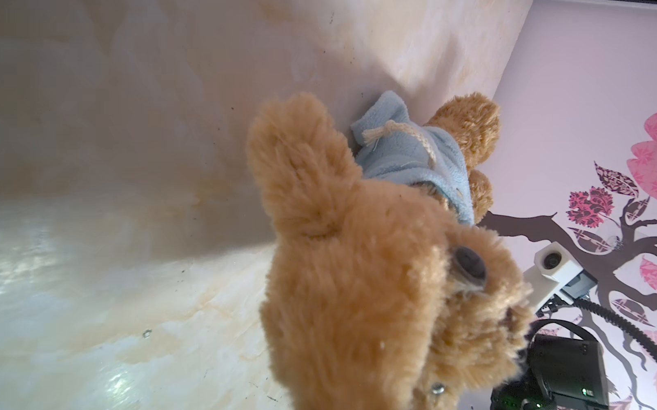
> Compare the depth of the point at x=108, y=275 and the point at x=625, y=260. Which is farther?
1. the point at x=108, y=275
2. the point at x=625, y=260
2
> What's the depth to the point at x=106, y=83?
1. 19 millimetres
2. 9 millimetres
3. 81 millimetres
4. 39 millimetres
3
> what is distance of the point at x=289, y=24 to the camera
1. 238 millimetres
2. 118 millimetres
2
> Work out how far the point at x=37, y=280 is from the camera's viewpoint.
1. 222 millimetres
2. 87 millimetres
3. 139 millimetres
2
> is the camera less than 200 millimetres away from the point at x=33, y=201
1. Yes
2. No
1
